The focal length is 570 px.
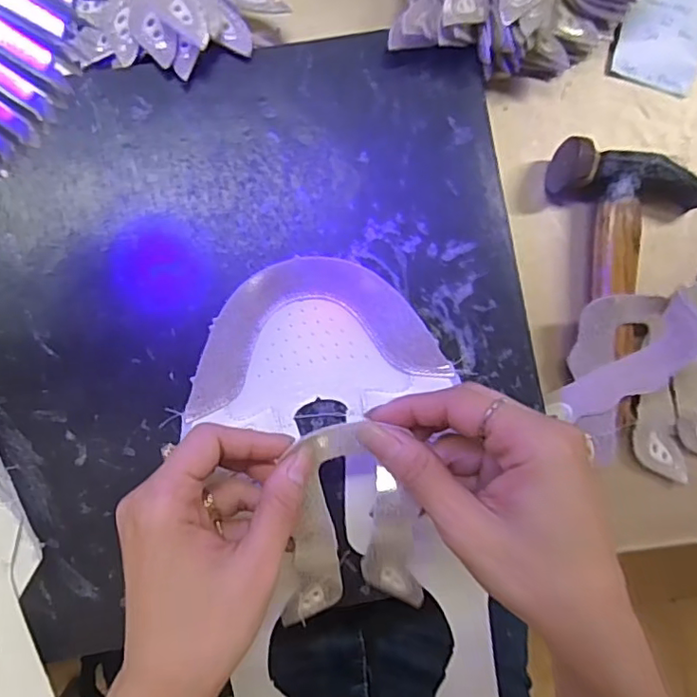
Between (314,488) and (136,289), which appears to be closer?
(314,488)

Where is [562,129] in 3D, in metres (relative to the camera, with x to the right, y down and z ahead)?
(0.121, -0.127, 0.366)

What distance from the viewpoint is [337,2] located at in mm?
350

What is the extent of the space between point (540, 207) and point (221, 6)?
21.2 cm

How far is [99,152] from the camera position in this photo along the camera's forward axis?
0.962 feet

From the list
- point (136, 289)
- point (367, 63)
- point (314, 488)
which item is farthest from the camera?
point (367, 63)

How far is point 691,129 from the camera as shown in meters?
0.384

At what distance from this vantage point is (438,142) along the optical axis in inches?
13.09

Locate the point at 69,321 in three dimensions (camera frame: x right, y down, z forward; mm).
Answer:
(-150, -14, 286)

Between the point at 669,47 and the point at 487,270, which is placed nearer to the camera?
the point at 487,270

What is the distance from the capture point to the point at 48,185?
0.287 metres

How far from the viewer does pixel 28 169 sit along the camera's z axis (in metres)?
0.285

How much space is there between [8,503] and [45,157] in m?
0.181

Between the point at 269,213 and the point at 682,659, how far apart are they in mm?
1315

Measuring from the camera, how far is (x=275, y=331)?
304 mm

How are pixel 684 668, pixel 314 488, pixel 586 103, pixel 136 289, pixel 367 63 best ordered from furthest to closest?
1. pixel 684 668
2. pixel 586 103
3. pixel 367 63
4. pixel 136 289
5. pixel 314 488

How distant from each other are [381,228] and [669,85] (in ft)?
0.657

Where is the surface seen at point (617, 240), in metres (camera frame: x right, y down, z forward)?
(0.146, -0.059, 0.350)

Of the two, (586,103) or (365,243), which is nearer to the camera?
(365,243)

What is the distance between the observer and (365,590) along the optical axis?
0.304m

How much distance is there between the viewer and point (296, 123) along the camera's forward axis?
318mm

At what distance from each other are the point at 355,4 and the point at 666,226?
0.227 m

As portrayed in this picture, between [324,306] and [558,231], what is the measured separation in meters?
0.152
